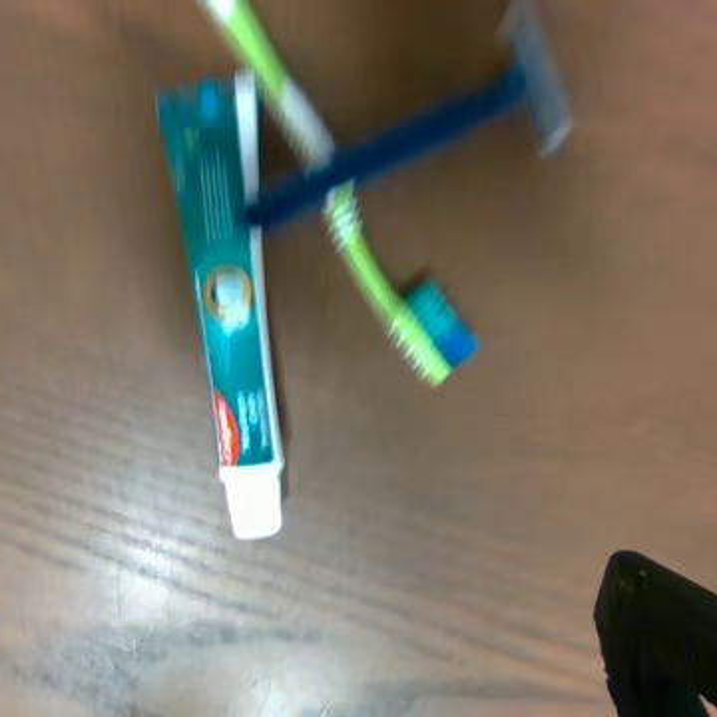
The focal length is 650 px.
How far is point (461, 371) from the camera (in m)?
0.226
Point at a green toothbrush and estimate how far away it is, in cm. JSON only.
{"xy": [427, 357], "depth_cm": 21.8}
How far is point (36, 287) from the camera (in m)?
0.223
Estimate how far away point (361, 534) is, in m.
0.231
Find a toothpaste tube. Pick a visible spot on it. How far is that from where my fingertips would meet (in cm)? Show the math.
Where the fingertips would meet: pixel (268, 589), depth: about 9.5 cm
Toothpaste tube: pixel (206, 112), depth: about 21.3 cm
Ahead = object depth - fingertip depth = 21.3 - 9.5 = 11.8 cm
Right of the fingertips: about -2.2 cm
Down from the fingertips: about -11.5 cm
Straight-line distance = sqrt(ahead^2 + right^2 + down^2) = sqrt(11.8^2 + (-2.2)^2 + (-11.5)^2) = 16.6 cm
